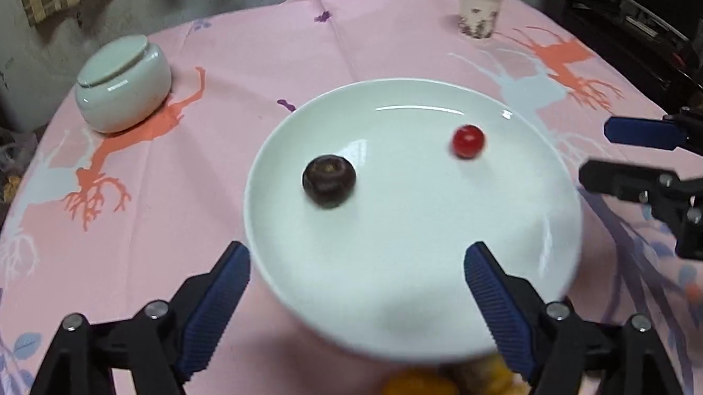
**Question:** Which one is more in the foreground, the paper cup at pixel (480, 0) or the dark purple round fruit at pixel (328, 176)?
**Answer:** dark purple round fruit

**Question:** Depth of the white oval plate at pixel (372, 271) from the viewer? Use millimetres. Leave out the unit.
**Answer:** 211

**Question:** Give me the width of the dark purple round fruit at pixel (328, 176), please. Use millimetres. Leave out the unit.
**Answer:** 40

